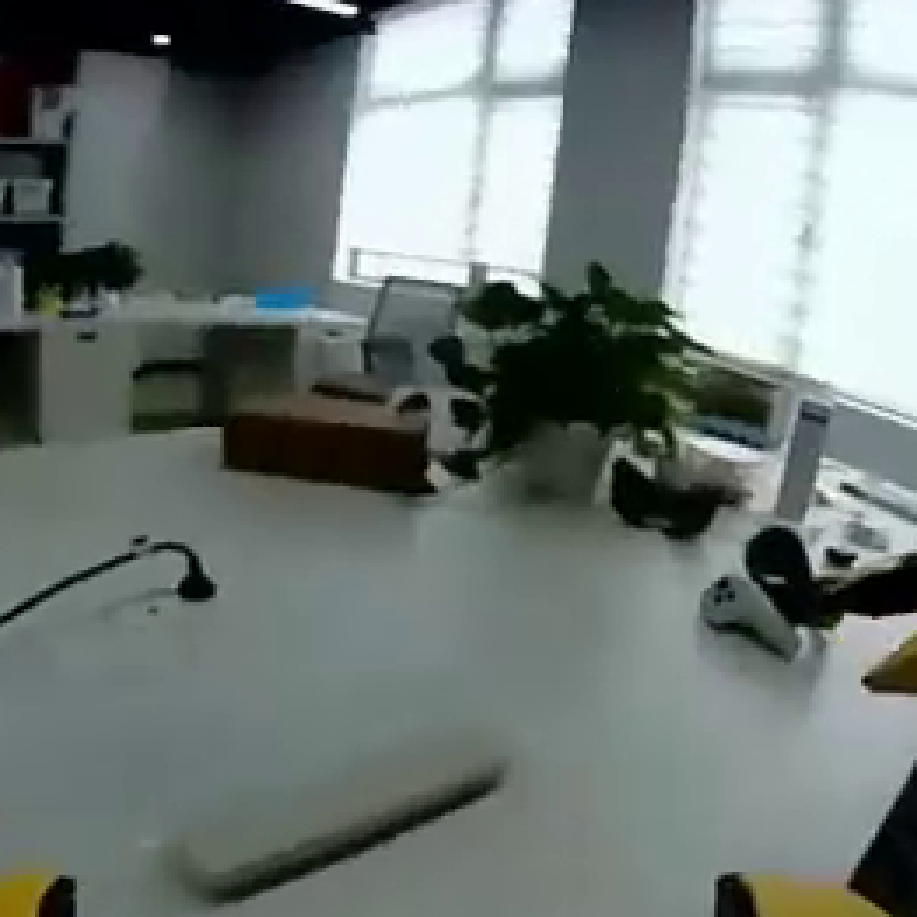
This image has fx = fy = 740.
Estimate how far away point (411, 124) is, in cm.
391.4
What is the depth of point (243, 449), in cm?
108.3
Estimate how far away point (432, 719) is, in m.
0.573
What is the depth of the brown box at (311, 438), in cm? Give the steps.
Actual size ~ 30.4 cm
Edge pixels: (225, 426), (426, 454)
Apparent size = sqrt((426 - 225)**2 + (454 - 426)**2) = 203 px
Depth = focal length * actual size / apparent size = 740 * 30.4 / 203 = 110.8 cm
